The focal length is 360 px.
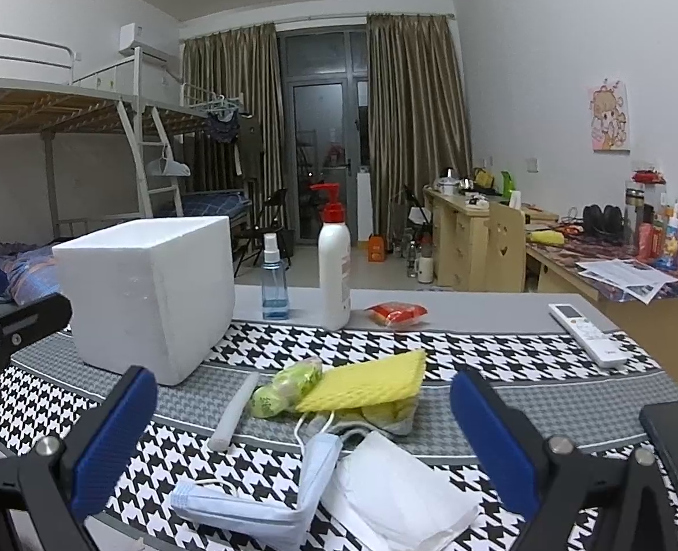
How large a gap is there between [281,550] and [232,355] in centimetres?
28.0

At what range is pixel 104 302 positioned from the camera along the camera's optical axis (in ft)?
1.06

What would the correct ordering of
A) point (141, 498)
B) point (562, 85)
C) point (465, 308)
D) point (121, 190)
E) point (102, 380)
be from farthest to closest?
point (121, 190), point (562, 85), point (465, 308), point (102, 380), point (141, 498)

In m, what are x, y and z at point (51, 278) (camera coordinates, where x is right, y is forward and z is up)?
(-1.195, 1.125, -0.018)

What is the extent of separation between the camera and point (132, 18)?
8.221ft

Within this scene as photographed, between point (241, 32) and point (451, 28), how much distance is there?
97.10 inches

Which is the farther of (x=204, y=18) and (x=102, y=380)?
(x=204, y=18)

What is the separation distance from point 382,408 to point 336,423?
41 mm

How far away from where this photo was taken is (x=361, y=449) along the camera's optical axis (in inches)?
9.92

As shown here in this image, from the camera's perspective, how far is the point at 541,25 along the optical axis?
4.759ft

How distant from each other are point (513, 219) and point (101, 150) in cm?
319.3

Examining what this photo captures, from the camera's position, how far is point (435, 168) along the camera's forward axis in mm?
3646

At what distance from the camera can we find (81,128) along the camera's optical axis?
2.06 metres

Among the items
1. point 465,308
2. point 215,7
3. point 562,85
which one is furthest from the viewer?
point 215,7

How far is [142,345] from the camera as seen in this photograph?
33.1cm

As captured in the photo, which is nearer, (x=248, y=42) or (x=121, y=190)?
(x=121, y=190)

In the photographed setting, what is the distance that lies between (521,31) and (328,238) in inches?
94.98

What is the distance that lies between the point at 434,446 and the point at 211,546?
193 mm

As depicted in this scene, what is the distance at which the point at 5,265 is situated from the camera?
3.813 feet

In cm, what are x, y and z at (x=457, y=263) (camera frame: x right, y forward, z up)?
(74.7, 214.1, 7.5)

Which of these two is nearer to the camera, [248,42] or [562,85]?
[562,85]

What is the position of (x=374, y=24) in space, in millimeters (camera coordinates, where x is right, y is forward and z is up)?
(475, 3244, 2800)

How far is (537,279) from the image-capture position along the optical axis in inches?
40.36
